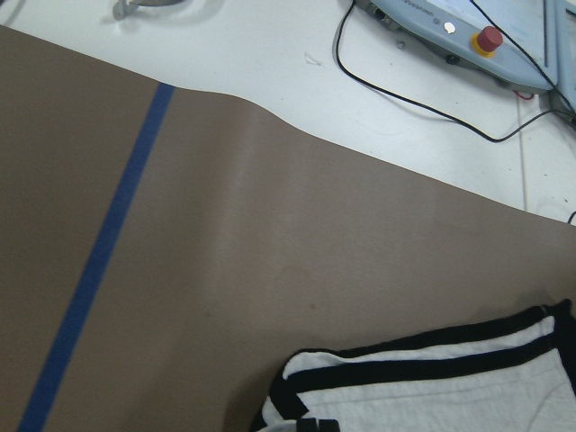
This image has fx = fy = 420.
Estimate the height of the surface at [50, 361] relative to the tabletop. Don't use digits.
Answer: zero centimetres
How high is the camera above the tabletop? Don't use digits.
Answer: twenty-three centimetres
